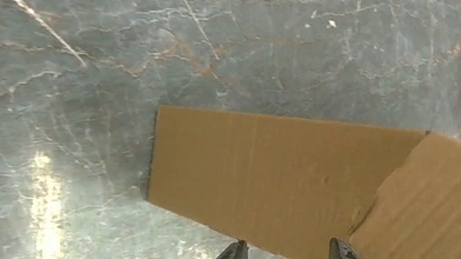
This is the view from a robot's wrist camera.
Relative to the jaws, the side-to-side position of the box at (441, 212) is 4.8 cm to the right.
